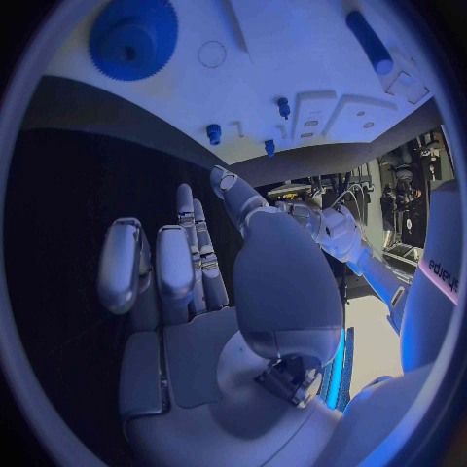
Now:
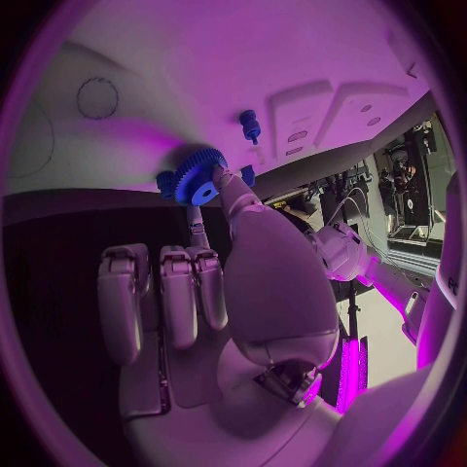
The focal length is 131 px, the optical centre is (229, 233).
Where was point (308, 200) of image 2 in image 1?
[311, 197]
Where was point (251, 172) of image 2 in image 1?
[272, 145]
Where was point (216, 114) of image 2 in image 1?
[266, 94]
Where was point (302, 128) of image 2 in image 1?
[314, 118]
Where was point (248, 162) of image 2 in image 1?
[272, 137]
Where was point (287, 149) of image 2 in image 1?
[302, 132]
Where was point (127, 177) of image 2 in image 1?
[189, 118]
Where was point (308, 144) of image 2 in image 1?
[318, 132]
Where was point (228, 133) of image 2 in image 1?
[267, 109]
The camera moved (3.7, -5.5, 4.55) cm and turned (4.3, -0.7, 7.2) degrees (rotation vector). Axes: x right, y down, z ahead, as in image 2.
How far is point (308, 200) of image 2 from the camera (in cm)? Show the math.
Match in image 1: (311, 197)
Lens distortion: too large to triangulate
Depth by eye ≈ 141.9 cm
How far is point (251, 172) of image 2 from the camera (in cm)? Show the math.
Match in image 1: (272, 145)
Lens distortion: too large to triangulate
Depth by eye ≈ 18.5 cm
